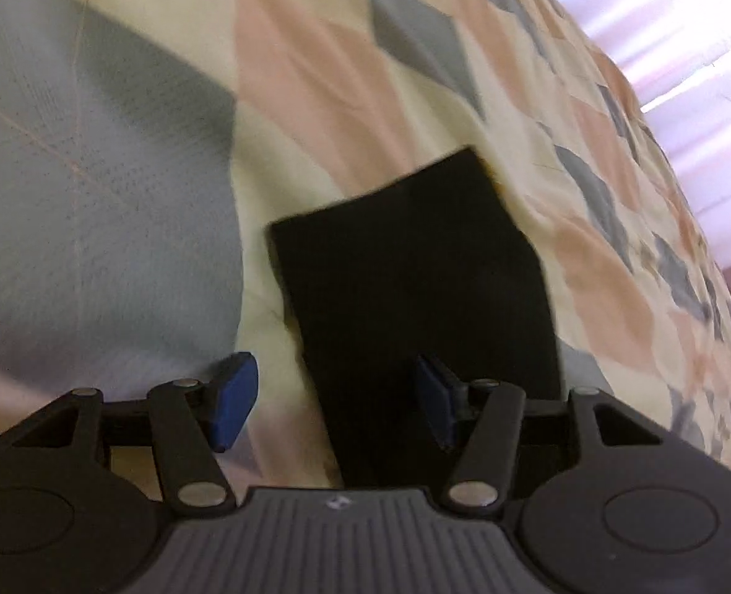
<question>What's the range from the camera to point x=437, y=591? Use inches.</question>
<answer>1.9 inches</answer>
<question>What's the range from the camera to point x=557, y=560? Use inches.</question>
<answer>1.9 inches</answer>
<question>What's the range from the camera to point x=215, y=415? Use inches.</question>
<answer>3.7 inches</answer>
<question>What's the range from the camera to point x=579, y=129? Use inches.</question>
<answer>17.8 inches</answer>
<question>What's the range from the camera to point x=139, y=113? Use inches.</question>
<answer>4.9 inches</answer>
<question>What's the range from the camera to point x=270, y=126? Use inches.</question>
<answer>6.3 inches</answer>
